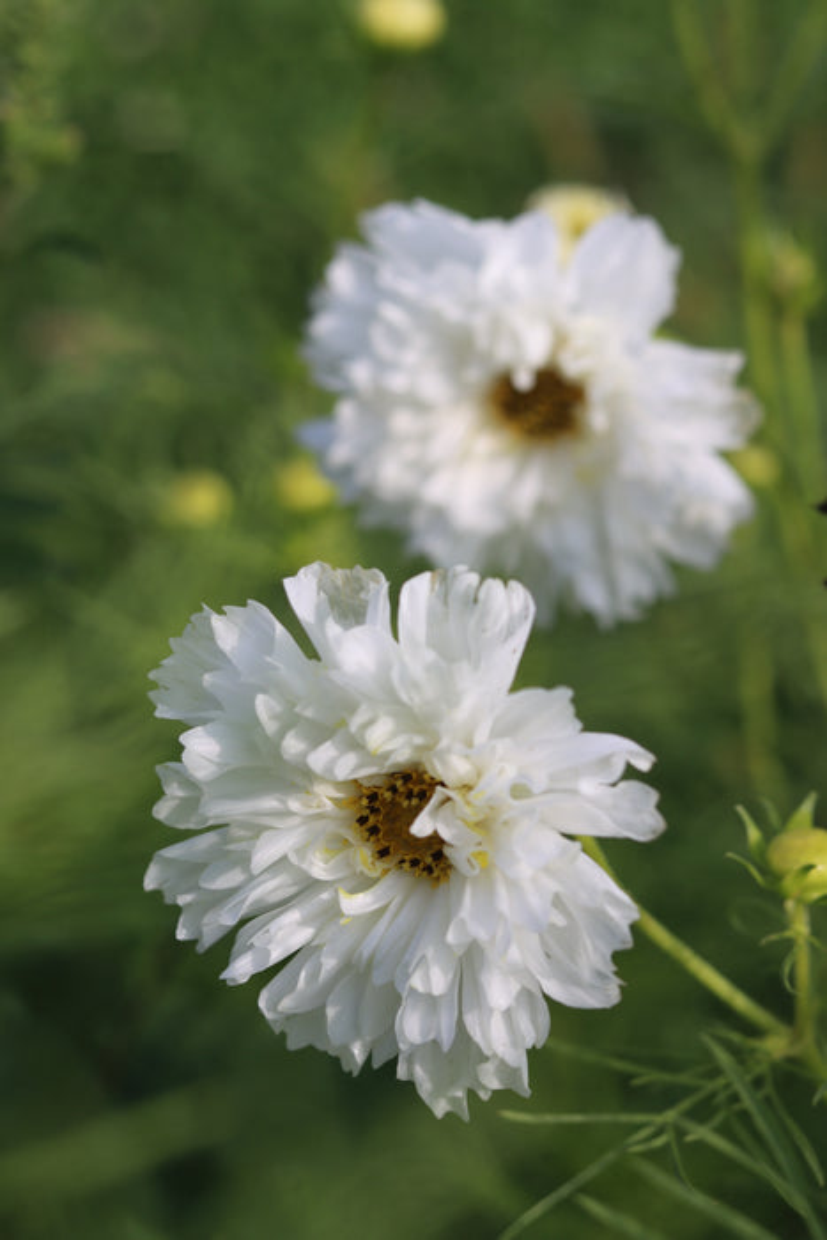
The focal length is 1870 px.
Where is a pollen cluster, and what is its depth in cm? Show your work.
Position in the image: (397, 822)
Endpoints: (381, 783), (434, 884)
Apparent span = sqrt((434 - 381)^2 + (884 - 783)^2) = 114 px
Real span: about 1.5 cm
Depth = focal length * real span / apparent span = 1870 * 1.5 / 114 = 24.6 cm
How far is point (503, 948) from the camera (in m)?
0.225
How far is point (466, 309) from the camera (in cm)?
31.4
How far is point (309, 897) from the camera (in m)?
0.240
